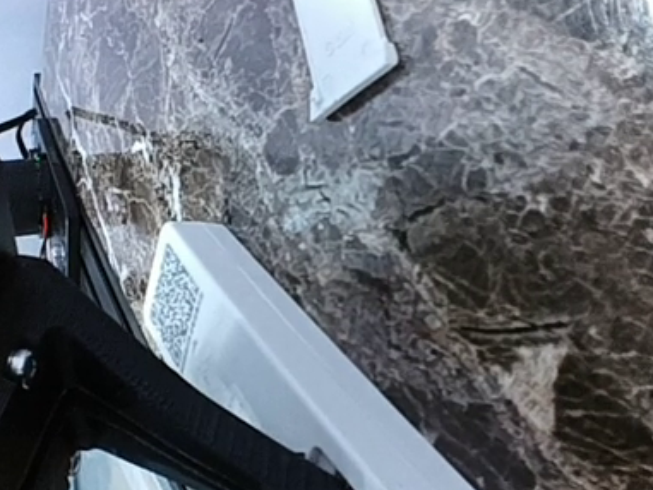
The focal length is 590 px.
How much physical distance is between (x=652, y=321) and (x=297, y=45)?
0.10 meters

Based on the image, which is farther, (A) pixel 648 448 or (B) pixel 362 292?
(B) pixel 362 292

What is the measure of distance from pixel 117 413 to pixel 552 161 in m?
0.09

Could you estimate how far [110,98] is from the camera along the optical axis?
0.934 feet

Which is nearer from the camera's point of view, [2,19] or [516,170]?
[516,170]

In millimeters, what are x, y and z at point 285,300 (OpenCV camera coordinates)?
(-10, 13, 138)

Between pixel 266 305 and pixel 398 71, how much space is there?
2.37 inches

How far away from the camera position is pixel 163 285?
6.26 inches

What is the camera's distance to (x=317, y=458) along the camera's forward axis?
106 mm

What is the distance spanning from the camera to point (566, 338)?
0.261 feet

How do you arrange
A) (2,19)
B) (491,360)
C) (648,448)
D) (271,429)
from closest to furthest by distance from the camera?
1. (648,448)
2. (491,360)
3. (271,429)
4. (2,19)

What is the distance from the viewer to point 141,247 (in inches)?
9.92

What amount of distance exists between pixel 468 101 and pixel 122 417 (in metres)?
0.09

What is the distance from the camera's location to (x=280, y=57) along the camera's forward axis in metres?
0.14

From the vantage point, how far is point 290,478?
9.6cm

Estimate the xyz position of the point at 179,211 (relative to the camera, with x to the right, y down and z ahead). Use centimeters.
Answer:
(-5.3, -1.2, 20.7)

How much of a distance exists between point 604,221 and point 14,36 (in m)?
0.63

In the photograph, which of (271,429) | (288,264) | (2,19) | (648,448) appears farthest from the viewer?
(2,19)

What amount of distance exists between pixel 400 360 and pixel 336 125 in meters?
0.05

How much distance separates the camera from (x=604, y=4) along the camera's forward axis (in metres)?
0.07

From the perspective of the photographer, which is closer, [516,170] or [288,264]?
[516,170]

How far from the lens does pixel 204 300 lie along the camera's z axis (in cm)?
14.0

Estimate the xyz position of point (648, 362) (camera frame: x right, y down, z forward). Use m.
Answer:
(0.043, 0.015, 0.069)
